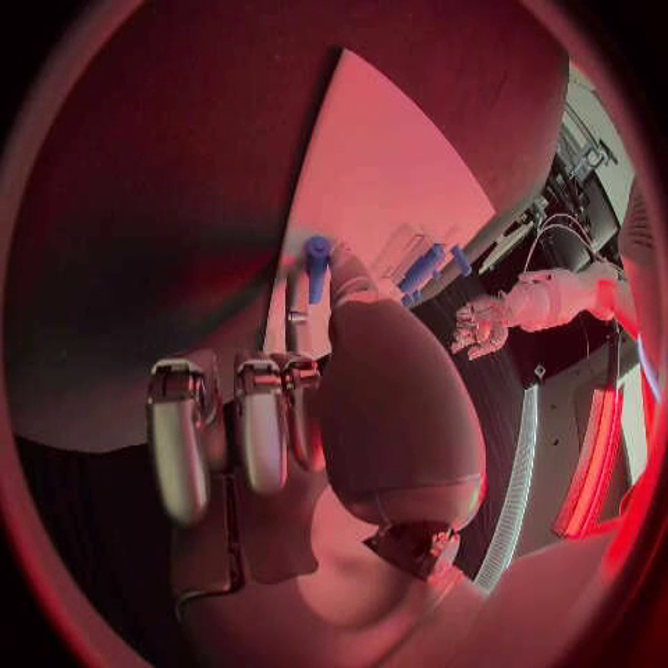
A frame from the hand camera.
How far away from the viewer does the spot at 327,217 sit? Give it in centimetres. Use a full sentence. Looking through the camera, the spot at 327,217 is about 10.8 cm away.
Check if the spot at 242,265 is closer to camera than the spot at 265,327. Yes.
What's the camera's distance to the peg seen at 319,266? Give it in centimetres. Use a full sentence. The distance from the camera to the peg seen at 319,266 is 12.2 cm.
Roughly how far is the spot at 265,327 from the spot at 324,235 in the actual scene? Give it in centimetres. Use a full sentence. Measured in 3D, the distance from the spot at 265,327 to the spot at 324,235 is 9.3 cm.
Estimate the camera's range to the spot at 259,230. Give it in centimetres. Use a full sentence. Seen from the camera, the spot at 259,230 lies at a depth of 8.9 cm.
